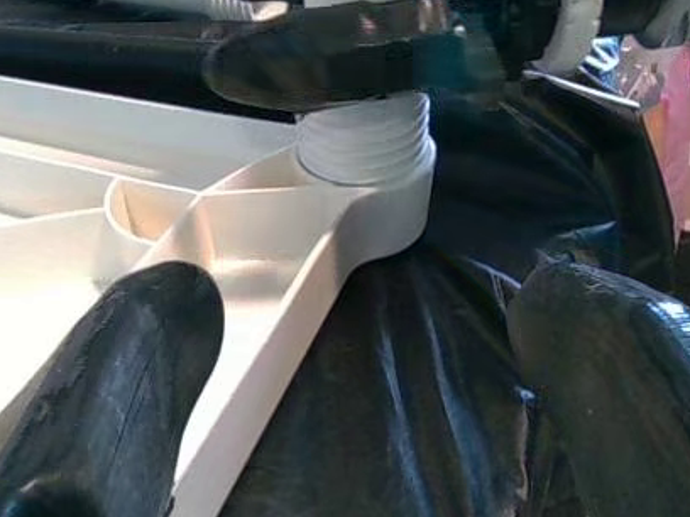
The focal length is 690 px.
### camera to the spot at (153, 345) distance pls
About 7.8 cm

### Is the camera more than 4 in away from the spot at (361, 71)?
Yes

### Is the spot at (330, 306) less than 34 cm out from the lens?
Yes

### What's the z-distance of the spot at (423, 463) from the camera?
About 19.5 cm

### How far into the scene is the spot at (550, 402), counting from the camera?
About 9.6 cm

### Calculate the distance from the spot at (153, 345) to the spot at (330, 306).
About 15.6 cm

